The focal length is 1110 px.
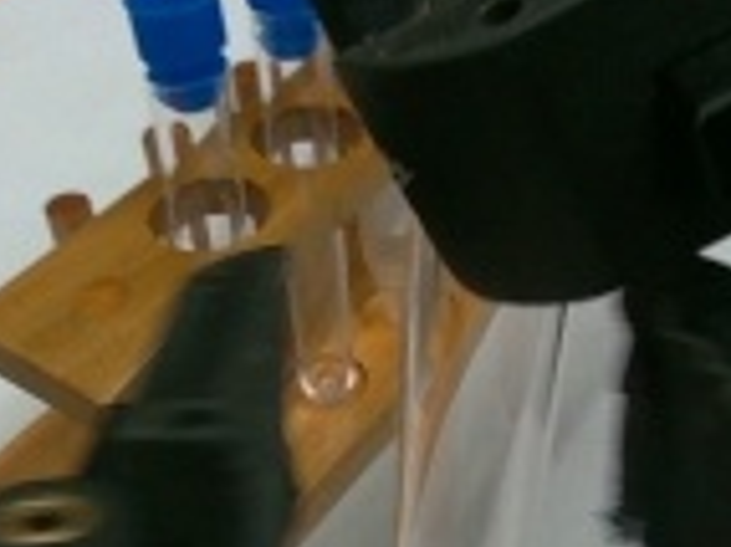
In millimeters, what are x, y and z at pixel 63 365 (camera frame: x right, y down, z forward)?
(-48, 15, 178)

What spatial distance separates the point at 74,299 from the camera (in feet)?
0.622

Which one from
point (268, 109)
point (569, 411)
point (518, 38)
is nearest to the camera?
point (518, 38)

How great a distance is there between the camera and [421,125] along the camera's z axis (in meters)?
0.075

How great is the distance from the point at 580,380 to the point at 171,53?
14.8 centimetres

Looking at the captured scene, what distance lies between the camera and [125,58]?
0.414 meters

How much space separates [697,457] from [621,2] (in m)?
0.034

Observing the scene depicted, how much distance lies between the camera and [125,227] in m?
0.203

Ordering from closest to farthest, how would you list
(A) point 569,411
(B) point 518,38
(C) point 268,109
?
(B) point 518,38
(C) point 268,109
(A) point 569,411

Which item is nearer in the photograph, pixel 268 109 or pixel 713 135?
pixel 713 135

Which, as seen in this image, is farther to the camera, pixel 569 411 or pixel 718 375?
pixel 569 411

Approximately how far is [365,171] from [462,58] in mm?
144

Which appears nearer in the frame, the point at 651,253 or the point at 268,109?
the point at 651,253

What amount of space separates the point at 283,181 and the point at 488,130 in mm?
140

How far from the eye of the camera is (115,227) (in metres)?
0.203

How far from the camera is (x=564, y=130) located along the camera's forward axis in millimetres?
73

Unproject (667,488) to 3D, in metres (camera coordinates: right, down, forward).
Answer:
(0.024, 0.017, 0.088)

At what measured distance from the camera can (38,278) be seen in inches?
7.62

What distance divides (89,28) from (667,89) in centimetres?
39.0

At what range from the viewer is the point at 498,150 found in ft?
0.244

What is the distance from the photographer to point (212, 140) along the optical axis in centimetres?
19.9

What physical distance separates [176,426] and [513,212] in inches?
1.09

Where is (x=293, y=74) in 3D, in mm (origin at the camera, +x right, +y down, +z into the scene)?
(-14, -39, 217)
